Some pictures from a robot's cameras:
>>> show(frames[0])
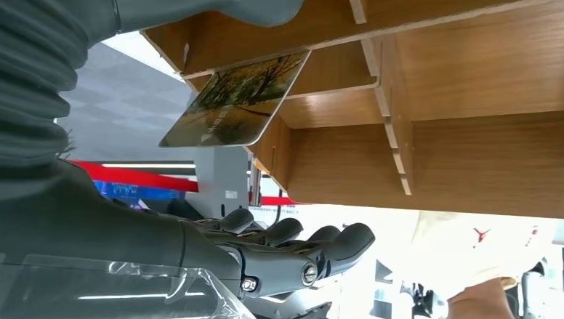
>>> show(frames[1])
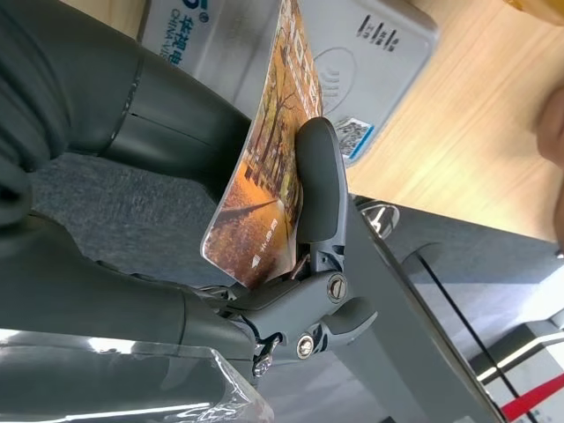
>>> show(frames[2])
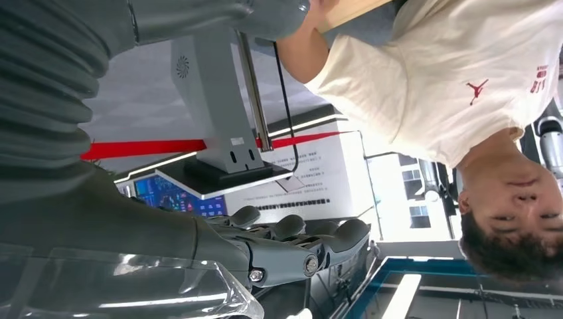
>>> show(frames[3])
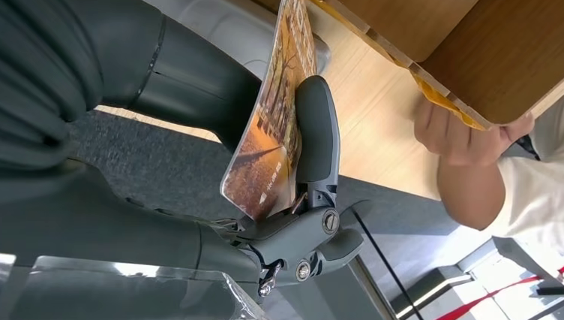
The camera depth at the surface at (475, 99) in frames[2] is 59.3 centimeters.
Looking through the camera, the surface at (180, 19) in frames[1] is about 13.3 centimeters away.
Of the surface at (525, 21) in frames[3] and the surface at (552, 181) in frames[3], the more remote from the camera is the surface at (552, 181) in frames[3].
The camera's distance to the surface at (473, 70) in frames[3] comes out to 17.2 centimeters.
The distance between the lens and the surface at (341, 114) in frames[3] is 31.2 centimeters.
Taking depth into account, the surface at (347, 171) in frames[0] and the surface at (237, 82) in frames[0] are 12.5 centimeters apart.
